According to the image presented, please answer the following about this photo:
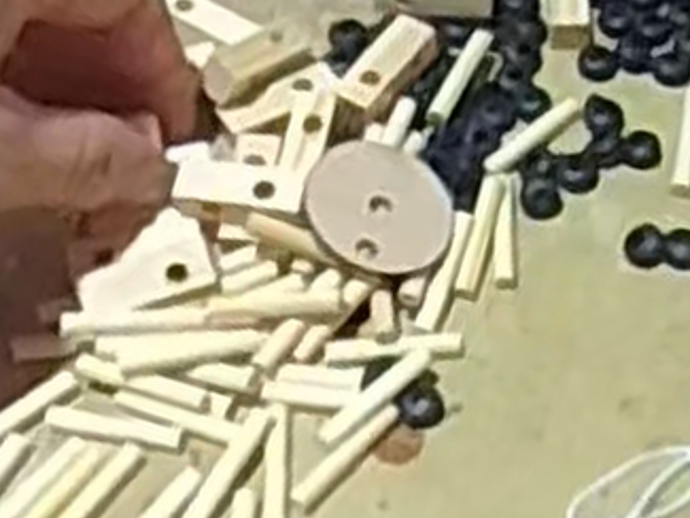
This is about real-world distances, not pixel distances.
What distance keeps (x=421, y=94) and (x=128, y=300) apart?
0.09 m

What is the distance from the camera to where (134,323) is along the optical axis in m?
0.36

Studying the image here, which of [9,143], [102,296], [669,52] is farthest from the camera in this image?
[669,52]

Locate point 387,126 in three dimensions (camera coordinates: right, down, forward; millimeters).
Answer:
(10, -32, 395)

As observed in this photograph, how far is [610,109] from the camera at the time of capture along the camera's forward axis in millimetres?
401

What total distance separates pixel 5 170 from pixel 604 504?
5.57 inches

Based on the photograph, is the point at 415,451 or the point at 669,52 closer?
the point at 415,451

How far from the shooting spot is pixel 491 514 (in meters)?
0.35

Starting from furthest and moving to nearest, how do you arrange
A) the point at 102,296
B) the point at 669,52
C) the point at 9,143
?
the point at 669,52 > the point at 102,296 > the point at 9,143

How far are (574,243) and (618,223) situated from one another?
0.039ft

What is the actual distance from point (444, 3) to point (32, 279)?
0.12 metres

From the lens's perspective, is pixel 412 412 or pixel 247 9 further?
pixel 247 9

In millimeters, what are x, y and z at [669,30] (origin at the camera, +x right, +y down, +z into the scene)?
(83, -59, 414)

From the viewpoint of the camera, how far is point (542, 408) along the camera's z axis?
36.1cm

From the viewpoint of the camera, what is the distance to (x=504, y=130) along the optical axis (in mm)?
399

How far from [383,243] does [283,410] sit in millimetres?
44

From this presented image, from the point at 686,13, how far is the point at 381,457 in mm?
146

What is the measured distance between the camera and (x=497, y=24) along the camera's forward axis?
416 millimetres

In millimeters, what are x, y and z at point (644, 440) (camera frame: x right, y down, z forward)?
(65, 40, 353)

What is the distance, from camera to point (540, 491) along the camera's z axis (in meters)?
0.35

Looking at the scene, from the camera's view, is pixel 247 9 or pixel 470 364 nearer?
pixel 470 364

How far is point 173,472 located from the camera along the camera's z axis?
356 mm

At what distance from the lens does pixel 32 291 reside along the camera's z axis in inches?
14.99
